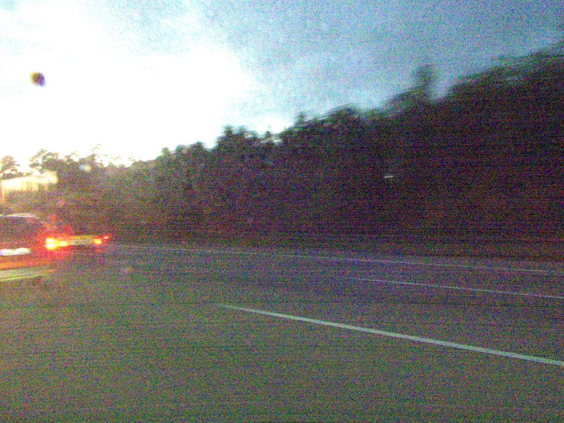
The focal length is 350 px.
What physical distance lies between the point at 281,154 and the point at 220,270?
1418 inches

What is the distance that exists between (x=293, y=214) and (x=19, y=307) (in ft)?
105

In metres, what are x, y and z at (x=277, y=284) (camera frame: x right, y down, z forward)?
(-0.09, 1.67, 8.21)

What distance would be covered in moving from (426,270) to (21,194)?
72.7 feet

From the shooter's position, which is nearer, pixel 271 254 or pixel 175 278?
pixel 175 278

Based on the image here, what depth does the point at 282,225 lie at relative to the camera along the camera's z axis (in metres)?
38.4

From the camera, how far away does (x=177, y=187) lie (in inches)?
2290

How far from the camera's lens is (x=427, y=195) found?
28822 millimetres

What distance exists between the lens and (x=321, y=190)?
118ft

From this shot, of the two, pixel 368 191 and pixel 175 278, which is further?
pixel 368 191

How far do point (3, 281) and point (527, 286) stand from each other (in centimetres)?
1051

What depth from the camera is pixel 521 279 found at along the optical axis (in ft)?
28.1

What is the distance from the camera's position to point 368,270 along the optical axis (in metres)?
10.4

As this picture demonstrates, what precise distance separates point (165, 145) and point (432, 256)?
56.4 meters

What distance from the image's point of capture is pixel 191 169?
5924 cm

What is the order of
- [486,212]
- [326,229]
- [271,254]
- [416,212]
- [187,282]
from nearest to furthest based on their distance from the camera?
1. [187,282]
2. [271,254]
3. [486,212]
4. [416,212]
5. [326,229]

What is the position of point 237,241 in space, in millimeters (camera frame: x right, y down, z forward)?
(-3026, 2005, 24047)

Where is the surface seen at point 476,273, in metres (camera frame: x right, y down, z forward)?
(5.60, 1.70, 9.68)

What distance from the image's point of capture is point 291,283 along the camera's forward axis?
27.0ft

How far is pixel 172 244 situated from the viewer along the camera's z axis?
22.8 metres

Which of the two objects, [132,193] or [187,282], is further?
[132,193]

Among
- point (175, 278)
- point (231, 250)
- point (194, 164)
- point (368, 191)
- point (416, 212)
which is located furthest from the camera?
point (194, 164)

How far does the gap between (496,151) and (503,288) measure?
932 inches
